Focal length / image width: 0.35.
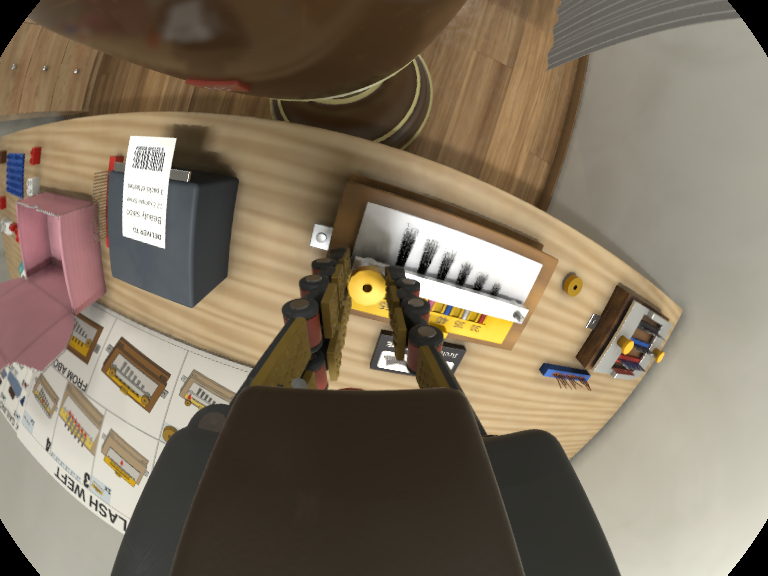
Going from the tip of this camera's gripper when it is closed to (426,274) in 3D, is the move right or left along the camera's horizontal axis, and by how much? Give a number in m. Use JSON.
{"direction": "right", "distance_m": 0.046}

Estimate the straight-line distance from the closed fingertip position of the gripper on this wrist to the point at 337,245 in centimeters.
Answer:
6.2

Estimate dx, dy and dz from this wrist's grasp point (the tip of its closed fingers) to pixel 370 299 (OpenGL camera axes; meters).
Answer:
(0.001, -0.006, -0.013)

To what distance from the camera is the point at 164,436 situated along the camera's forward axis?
8.66 inches

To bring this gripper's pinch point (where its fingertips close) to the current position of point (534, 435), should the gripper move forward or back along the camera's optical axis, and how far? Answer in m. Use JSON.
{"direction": "back", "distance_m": 0.123}

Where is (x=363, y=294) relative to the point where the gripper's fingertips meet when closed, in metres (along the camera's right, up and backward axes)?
(-0.003, -0.003, -0.011)

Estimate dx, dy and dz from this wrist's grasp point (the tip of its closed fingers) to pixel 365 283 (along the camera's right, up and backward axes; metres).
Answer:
(-0.002, 0.004, -0.008)

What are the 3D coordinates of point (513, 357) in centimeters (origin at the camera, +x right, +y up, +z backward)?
(17.5, -9.4, -32.9)

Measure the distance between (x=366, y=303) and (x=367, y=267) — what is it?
2.5 centimetres

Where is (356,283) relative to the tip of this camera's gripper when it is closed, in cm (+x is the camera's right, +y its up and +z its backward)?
(-0.7, 0.4, -0.8)

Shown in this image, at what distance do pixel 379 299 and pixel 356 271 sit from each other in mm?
24

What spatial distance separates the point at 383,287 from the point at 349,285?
0.074ft

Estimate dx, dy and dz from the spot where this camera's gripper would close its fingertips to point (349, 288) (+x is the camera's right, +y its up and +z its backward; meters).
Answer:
(-0.012, 0.001, -0.009)

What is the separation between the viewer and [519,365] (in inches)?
13.23

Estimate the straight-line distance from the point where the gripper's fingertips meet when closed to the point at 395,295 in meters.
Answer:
0.031

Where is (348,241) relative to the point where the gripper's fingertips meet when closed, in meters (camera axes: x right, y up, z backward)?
(-0.018, 0.038, -0.042)

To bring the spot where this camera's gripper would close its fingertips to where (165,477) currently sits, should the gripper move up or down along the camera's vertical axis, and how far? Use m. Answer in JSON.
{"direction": "down", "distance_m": 0.035}

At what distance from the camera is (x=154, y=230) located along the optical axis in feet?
0.537

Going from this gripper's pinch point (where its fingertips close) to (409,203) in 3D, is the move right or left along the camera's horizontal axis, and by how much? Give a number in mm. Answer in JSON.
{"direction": "right", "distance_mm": 30}

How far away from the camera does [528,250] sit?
0.220 metres
